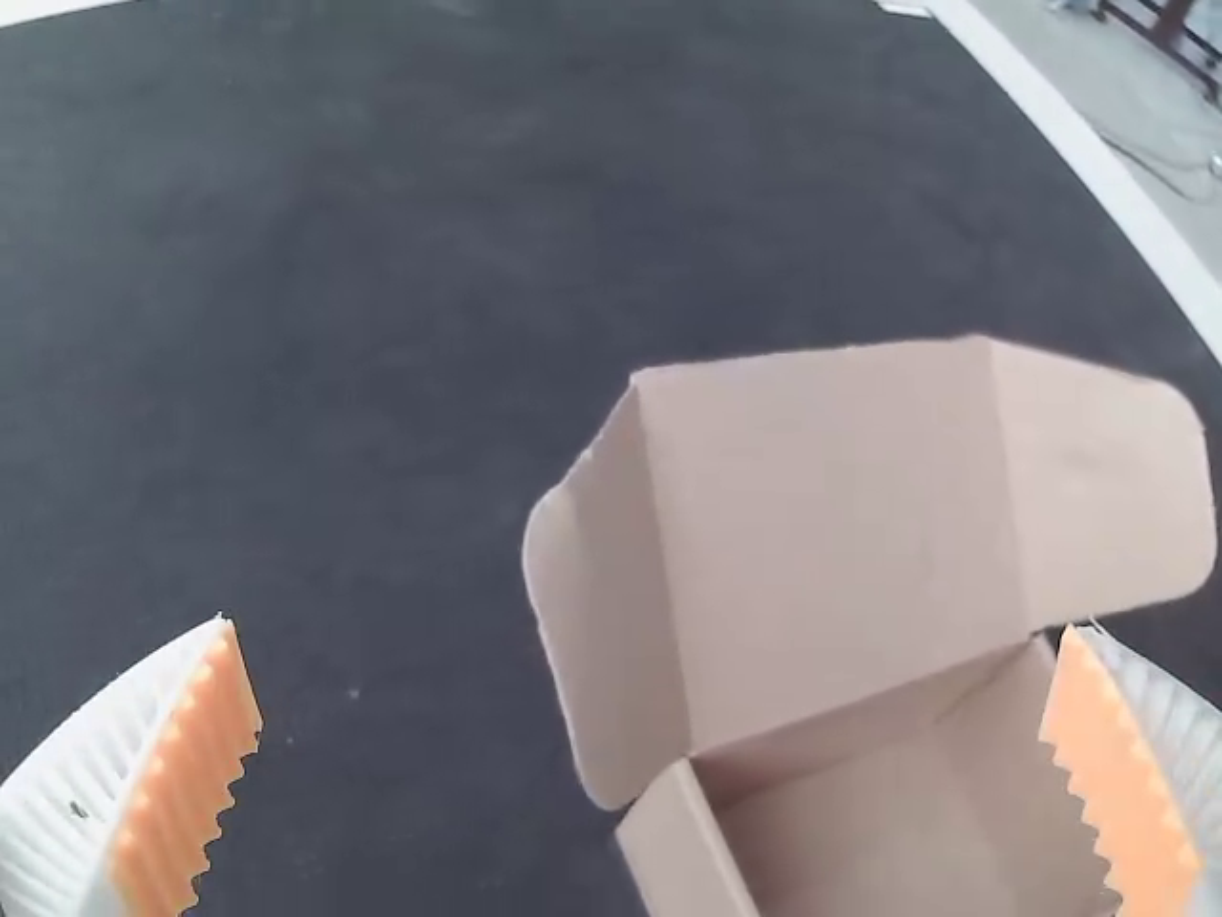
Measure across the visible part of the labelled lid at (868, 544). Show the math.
Physical size ≈ 13.0 cm
Endpoints: (797, 354), (919, 678)
Apparent size = √((919 − 797)² + (678 − 354)²) = 346 px
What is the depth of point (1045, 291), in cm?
73.7
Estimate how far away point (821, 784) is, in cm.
44.5
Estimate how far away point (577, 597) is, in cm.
28.1
